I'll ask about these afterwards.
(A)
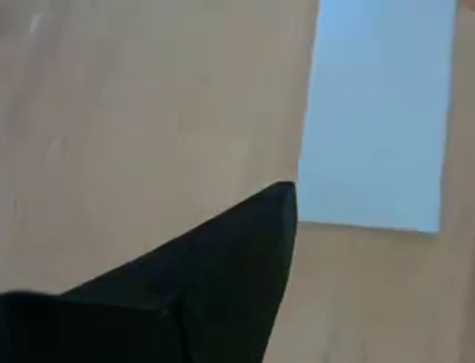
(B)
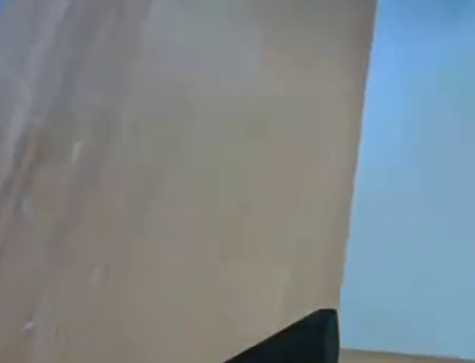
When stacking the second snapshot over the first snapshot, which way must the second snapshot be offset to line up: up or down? up
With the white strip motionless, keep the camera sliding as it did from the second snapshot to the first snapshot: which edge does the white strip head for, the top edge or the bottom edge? the top edge
